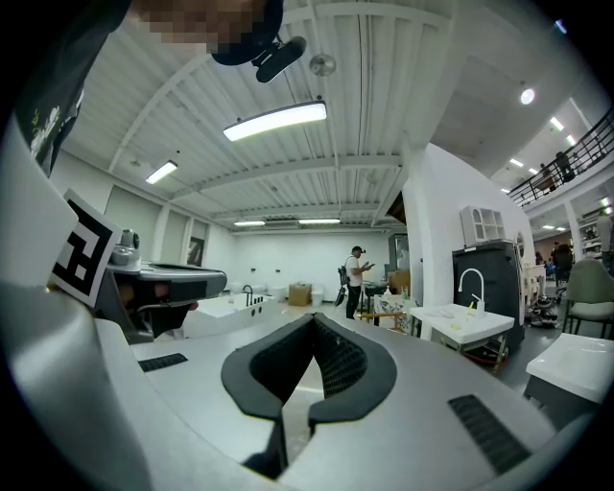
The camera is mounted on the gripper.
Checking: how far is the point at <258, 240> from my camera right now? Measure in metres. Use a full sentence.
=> From the lens, the point at <258, 240> is about 5.470 metres away.
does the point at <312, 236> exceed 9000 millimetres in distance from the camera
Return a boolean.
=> false
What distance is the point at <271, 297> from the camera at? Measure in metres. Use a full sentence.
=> The point at <271, 297> is at a depth of 2.475 metres.
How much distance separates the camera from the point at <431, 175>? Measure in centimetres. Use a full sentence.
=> From the lens, the point at <431, 175> is about 127.1 centimetres away.
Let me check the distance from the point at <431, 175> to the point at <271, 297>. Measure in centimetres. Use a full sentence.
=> In the real scene, the point at <431, 175> and the point at <271, 297> are separated by 298.4 centimetres, point to point.
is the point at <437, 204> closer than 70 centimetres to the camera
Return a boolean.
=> false
